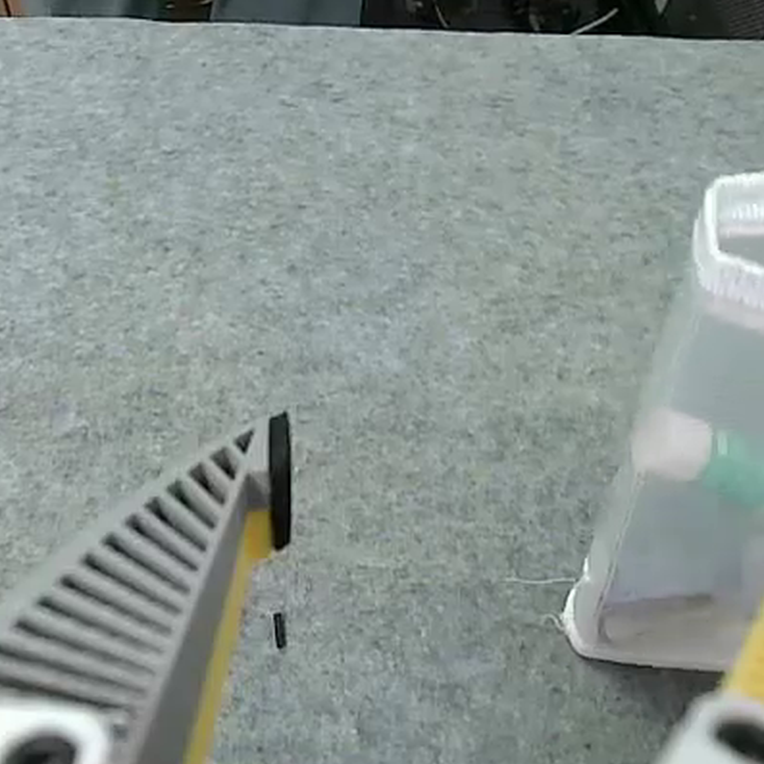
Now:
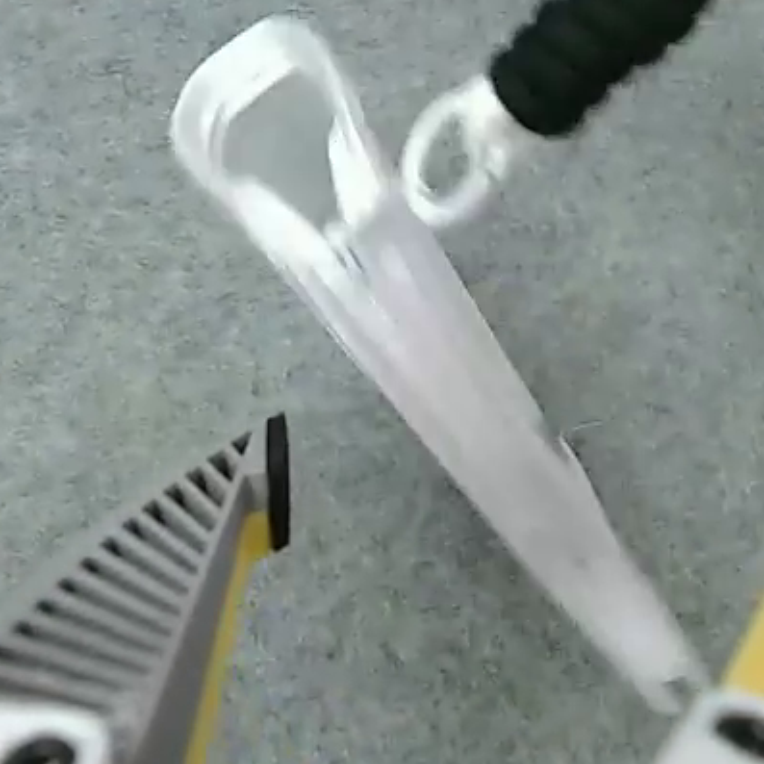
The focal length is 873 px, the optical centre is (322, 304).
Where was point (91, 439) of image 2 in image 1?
[415, 372]
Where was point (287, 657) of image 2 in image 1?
[539, 595]
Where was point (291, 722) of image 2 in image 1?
[531, 647]
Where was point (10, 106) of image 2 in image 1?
[409, 112]
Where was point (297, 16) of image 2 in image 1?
[666, 97]
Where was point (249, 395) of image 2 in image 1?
[552, 381]
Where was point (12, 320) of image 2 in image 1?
[374, 267]
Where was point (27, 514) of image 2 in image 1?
[354, 410]
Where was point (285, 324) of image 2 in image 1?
[597, 336]
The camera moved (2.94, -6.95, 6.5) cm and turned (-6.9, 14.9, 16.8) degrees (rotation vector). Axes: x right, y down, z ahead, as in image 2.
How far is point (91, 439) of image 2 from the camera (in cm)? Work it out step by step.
In image 1: (415, 372)
Lens distortion: small
Corrected for the turn = (415, 372) rotated by (6.9, -14.9, -16.8) degrees = (190, 271)
Disparity in y = 271 - 439 = -168 px
Pixels from centre = 271 - 304 = -33 px
Depth = (focal length * move down - pixels from centre * move ahead) / disparity = (873 * (-6.95) - (-33) * 6.5) / (-168) = (-6067.35 - (-214.5)) / (-168) = -5852.85 / (-168) = 34.8 cm
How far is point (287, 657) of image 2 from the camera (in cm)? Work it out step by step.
In image 1: (539, 595)
Lens distortion: small
Corrected for the turn = (539, 595) rotated by (6.9, -14.9, -16.8) degrees = (362, 437)
Disparity in y = 437 - 657 = -220 px
Pixels from centre = 437 - 304 = 133 px
Depth = (focal length * move down - pixels from centre * move ahead) / disparity = (873 * (-6.95) - 133 * 6.5) / (-220) = (-6067.35 - 864.5) / (-220) = -6931.85 / (-220) = 31.5 cm
